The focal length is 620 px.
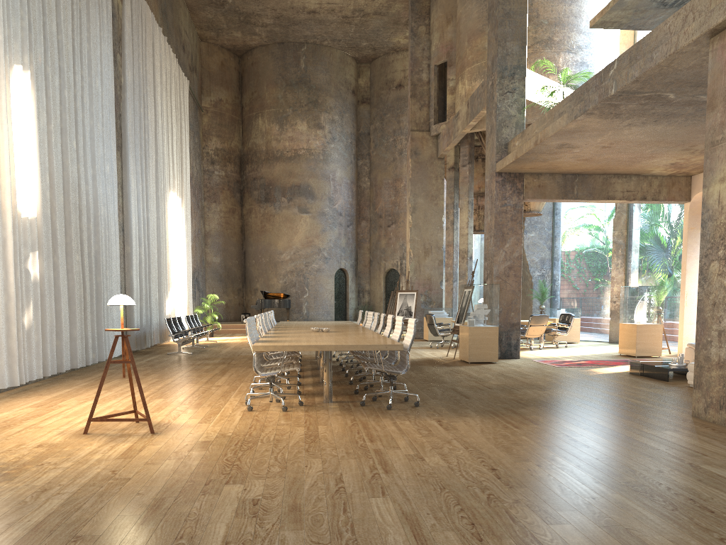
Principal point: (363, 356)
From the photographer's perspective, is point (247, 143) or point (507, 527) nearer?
point (507, 527)

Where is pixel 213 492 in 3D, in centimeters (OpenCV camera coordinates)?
(-96, 87, 399)

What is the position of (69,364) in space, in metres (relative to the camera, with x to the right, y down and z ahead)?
(-4.84, 0.12, 10.27)

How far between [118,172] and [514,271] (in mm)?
8860

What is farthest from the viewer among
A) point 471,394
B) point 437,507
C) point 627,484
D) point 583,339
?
point 583,339

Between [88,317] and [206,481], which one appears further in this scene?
[88,317]

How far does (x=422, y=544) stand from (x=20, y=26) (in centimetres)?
932

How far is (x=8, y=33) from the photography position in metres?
8.28

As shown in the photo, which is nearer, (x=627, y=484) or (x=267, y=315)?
(x=627, y=484)

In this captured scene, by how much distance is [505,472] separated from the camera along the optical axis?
14.6 ft

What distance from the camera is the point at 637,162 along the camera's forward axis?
11.9 metres

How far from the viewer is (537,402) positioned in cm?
753

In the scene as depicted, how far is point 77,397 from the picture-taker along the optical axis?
7.97m

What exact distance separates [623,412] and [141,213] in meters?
12.0

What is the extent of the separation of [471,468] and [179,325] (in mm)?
12304

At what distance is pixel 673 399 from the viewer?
25.4ft

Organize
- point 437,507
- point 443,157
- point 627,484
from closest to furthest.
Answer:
1. point 437,507
2. point 627,484
3. point 443,157

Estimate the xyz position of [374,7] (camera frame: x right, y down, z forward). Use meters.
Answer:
(0.41, -12.35, 22.05)

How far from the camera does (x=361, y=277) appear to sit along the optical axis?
28.1 meters

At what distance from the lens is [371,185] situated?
27.6 metres

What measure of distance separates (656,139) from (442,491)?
28.6 ft

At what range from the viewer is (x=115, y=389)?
868 cm

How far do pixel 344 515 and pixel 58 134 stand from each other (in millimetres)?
9110
